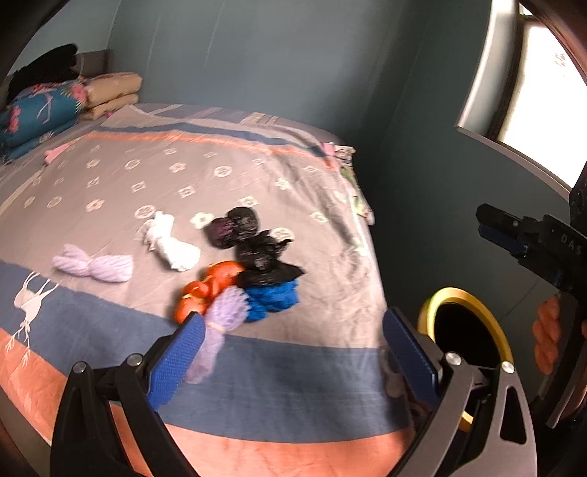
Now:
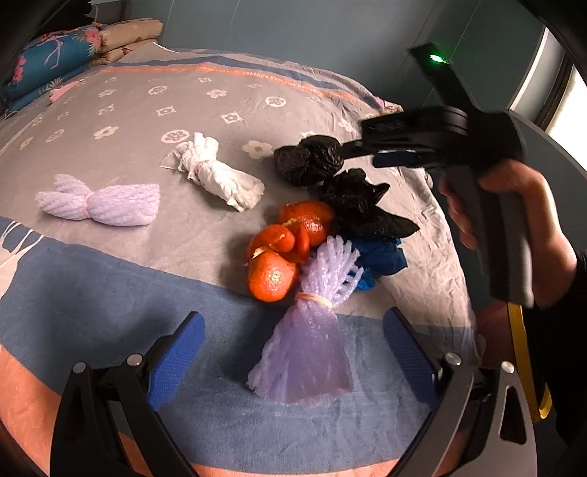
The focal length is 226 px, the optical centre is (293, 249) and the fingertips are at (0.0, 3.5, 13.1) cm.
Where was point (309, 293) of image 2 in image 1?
[207, 321]
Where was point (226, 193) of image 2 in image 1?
[171, 261]
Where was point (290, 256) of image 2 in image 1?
[206, 300]
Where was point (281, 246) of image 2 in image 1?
[199, 294]
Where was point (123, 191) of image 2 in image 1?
[110, 260]
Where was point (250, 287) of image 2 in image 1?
[176, 318]
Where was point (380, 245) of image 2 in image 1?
[272, 288]
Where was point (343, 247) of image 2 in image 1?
[234, 293]
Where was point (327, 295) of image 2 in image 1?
[219, 323]
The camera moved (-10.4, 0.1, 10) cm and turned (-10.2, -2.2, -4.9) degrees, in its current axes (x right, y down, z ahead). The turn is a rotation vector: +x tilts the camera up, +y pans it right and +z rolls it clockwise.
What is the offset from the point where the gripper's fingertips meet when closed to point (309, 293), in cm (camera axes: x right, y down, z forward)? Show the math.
In image 1: (207, 321)
Lens distortion: too large to triangulate
Depth by eye ≈ 14.6 cm
Right of the camera = (x - centre x) × depth / focal length = (309 - 293) × 14.6 / 226 = 1.0 cm
Down from the camera = (y - centre y) × depth / focal length = (293 - 249) × 14.6 / 226 = 2.8 cm
Offset = (right, down, depth) - fingertips = (1.0, 2.8, 14.6) - (0.0, 3.5, 13.1) = (1.0, -0.7, 1.5) cm
Is that point where the fingertips would close? no
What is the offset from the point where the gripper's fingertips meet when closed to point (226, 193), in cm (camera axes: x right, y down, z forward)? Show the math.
In image 1: (171, 261)
Lens distortion: too large to triangulate
Depth by eye ≈ 19.9 cm
Right of the camera ≈ -6.2 cm
Down from the camera ≈ -5.2 cm
Offset = (right, down, depth) - fingertips = (-6.2, -5.2, 19.9) - (0.0, 3.5, 13.1) = (-6.2, -8.7, 6.8) cm
Is that point where the fingertips would close? no
